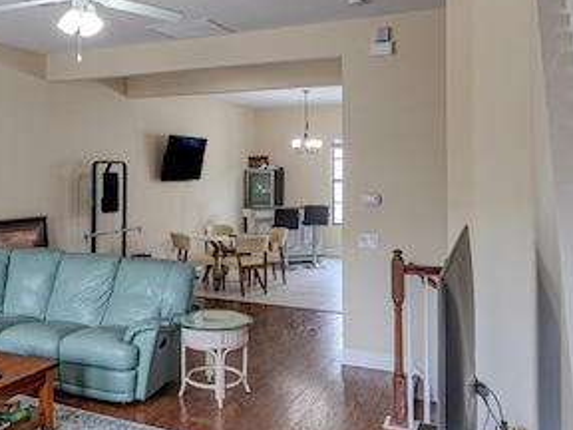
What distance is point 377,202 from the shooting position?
509 cm

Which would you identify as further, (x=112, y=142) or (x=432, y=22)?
(x=112, y=142)

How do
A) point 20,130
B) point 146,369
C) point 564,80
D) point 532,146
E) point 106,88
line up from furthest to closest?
point 106,88 > point 20,130 > point 146,369 > point 532,146 > point 564,80

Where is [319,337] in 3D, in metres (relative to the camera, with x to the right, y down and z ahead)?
(0.28, 1.14, 6.00)

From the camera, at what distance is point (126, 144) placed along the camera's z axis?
294 inches

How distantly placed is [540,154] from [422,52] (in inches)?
106

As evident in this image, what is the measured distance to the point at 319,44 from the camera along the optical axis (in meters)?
5.15

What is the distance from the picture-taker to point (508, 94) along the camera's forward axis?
3553 millimetres

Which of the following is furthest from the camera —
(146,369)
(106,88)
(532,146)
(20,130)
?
(106,88)

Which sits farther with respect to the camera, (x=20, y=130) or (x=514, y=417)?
(x=20, y=130)

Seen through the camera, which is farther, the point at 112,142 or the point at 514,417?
the point at 112,142

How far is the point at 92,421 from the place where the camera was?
3.85 metres

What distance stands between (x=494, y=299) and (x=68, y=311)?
3092 millimetres

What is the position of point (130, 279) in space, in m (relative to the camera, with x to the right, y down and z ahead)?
(-1.24, 0.50, 4.67)

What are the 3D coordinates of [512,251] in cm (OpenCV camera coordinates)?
(121, 18, 352)

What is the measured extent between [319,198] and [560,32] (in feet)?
30.0

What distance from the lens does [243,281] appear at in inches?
316

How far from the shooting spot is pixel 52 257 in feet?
16.2

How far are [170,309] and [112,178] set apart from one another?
304cm

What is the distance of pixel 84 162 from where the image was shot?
672 cm

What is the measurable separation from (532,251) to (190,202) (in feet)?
20.7

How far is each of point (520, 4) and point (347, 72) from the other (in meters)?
1.82

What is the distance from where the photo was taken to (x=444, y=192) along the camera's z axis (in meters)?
4.89
